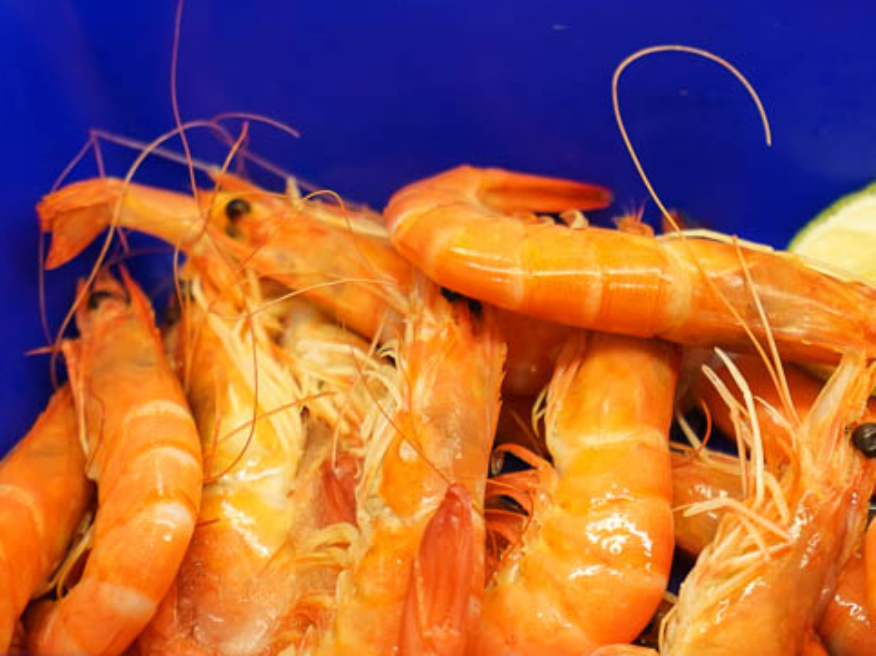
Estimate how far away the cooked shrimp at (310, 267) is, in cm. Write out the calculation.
Opposite edges: (47, 194), (570, 340)
Actual size: about 11.1 cm
Apparent size = sqrt((570 - 47)^2 + (340 - 194)^2) = 543 px
Focal length: about 2220 px
Distance from the camera = focal length * actual size / apparent size = 2220 * 11.1 / 543 = 45.4 cm
